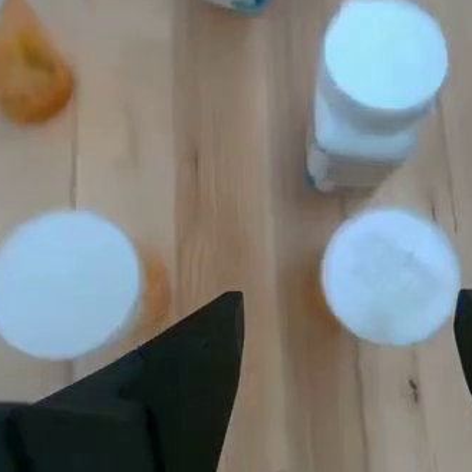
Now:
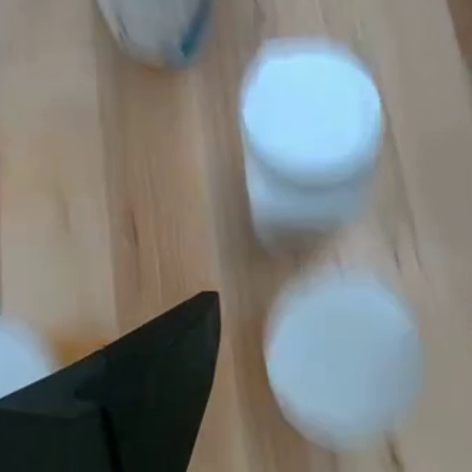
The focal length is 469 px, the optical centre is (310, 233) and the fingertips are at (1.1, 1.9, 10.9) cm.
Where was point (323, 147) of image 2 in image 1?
[393, 93]
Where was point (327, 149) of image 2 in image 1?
[397, 96]
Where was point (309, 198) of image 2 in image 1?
[369, 142]
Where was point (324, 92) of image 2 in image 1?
[399, 43]
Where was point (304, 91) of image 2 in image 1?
[381, 40]
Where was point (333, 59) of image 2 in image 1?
[408, 15]
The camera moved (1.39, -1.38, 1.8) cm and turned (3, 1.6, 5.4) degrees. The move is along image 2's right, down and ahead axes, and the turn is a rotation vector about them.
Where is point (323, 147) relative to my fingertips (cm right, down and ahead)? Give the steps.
Match in image 1: (393, 93)
Lens distortion: small
Without the rotation = (393, 93) rotated by (-3, -1.6, -5.4) degrees = (366, 113)
Parallax in x = 366 - 323 = 43 px
Pixels from centre = 366 - 310 = 56 px
Depth = (focal length * move right - pixels from centre * move ahead) / parallax = (469 * 1.39 - 56 * 1.8) / 43 = (651.91 - 100.8) / 43 = 551.11 / 43 = 12.8 cm
Right of the camera = (x - centre x) * depth / focal length = (323 - 310) * 12.8 / 469 = 0.4 cm
Down from the camera = (y - centre y) * depth / focal length = (147 - 233) * 12.8 / 469 = -2.3 cm
Offset = (right, down, depth) - fingertips = (0.4, -2.3, 12.8) - (1.1, 1.9, 10.9) = (-0.7, -4.2, 1.9) cm
If I closed now, would that point be between the fingertips? no
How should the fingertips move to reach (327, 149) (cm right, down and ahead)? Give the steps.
Match in image 1: (397, 96)
Lens distortion: small
Without the rotation = (397, 96) rotated by (-3, -1.6, -5.4) degrees = (371, 116)
Parallax in x = 371 - 327 = 44 px
Pixels from centre = 371 - 310 = 61 px
Depth = (focal length * move right - pixels from centre * move ahead) / parallax = (469 * 1.39 - 61 * 1.8) / 44 = (651.91 - 109.8) / 44 = 542.11 / 44 = 12.3 cm
Right of the camera = (x - centre x) * depth / focal length = (327 - 310) * 12.3 / 469 = 0.4 cm
Down from the camera = (y - centre y) * depth / focal length = (149 - 233) * 12.3 / 469 = -2.2 cm
Offset = (right, down, depth) - fingertips = (0.4, -2.2, 12.3) - (1.1, 1.9, 10.9) = (-0.7, -4.1, 1.4) cm
If I closed now, would that point be between the fingertips? no
